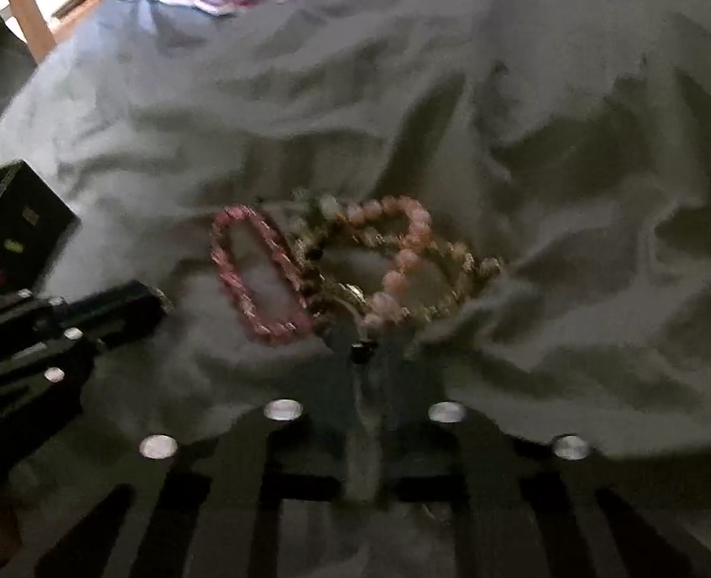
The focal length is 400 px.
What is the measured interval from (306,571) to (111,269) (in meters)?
0.19

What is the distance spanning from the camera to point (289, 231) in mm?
180

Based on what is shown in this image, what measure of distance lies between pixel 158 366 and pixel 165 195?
11.0 cm

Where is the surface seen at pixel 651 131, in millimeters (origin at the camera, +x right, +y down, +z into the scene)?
(122, -60, 123)

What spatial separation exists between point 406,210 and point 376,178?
21mm

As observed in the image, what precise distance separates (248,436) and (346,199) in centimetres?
12.1

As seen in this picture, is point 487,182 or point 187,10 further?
point 187,10

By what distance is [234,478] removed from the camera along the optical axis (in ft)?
0.22

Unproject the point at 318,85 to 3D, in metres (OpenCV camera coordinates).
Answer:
(-0.022, -0.113, 0.206)

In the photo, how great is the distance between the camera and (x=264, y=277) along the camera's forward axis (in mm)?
176

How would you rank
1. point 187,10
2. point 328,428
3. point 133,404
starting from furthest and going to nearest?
point 187,10 → point 133,404 → point 328,428

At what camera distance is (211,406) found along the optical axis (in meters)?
0.15

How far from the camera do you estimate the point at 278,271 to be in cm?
17.6

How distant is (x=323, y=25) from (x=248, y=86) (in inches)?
3.66

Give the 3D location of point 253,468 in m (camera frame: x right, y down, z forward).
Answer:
(-0.019, 0.035, 0.070)

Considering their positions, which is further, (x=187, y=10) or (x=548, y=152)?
(x=187, y=10)

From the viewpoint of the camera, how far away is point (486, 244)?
0.14 meters

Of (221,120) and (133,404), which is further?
(221,120)

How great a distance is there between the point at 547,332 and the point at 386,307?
0.06 m

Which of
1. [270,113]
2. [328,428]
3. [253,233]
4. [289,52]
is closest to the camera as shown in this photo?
[328,428]

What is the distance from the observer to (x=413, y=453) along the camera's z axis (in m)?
0.08

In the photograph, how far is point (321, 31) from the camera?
0.26 m

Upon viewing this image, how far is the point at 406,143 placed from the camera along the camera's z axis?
0.547 feet
